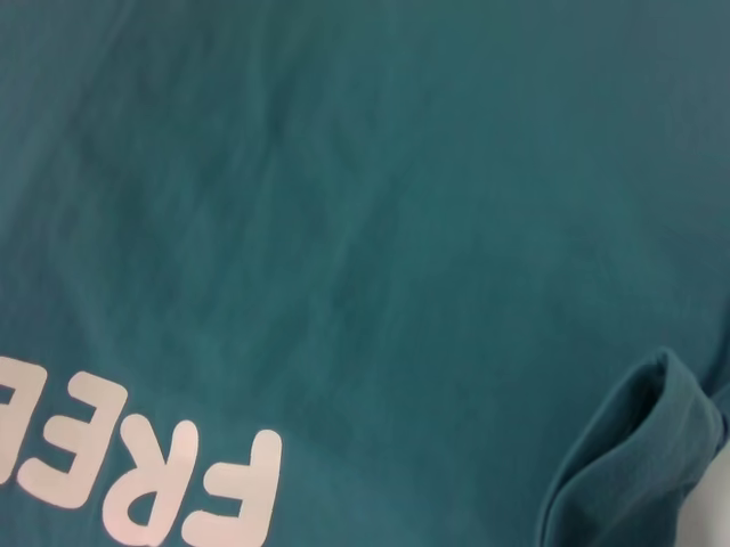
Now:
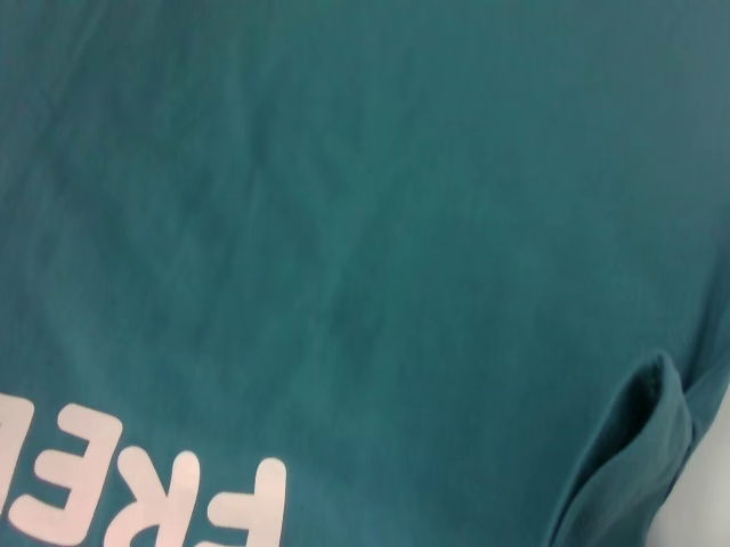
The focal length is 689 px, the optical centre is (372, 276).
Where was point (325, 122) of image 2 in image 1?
[340, 103]
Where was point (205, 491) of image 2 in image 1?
[203, 461]
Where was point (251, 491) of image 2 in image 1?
[247, 463]
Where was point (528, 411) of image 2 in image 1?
[528, 395]
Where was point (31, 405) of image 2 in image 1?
[44, 371]
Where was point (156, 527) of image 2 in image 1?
[154, 493]
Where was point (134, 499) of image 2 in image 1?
[134, 466]
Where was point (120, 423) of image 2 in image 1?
[125, 391]
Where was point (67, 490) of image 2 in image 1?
[73, 455]
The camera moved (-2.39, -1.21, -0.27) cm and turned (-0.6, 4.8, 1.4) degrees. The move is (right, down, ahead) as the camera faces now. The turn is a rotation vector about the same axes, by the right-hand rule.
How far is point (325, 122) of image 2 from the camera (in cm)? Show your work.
In image 1: (340, 103)
Lens distortion: small
Without the rotation = (340, 103) rotated by (0.6, -4.8, -1.4) degrees = (277, 95)
Parallax in x = 277 - 325 = -48 px
Pixels from centre = 277 - 372 = -95 px
Depth = (focal length * move right - pixels from centre * move ahead) / parallax = (689 * (-2.39) - (-95) * (-0.27)) / (-48) = (-1646.71 - 25.65) / (-48) = -1672.36 / (-48) = 34.8 cm
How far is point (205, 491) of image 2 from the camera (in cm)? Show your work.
In image 1: (203, 461)
Lens distortion: small
Without the rotation = (203, 461) rotated by (0.6, -4.8, -1.4) degrees = (146, 463)
Parallax in x = 146 - 205 = -59 px
Pixels from centre = 146 - 372 = -226 px
Depth = (focal length * move right - pixels from centre * move ahead) / parallax = (689 * (-2.39) - (-226) * (-0.27)) / (-59) = (-1646.71 - 61.02) / (-59) = -1707.73 / (-59) = 28.9 cm
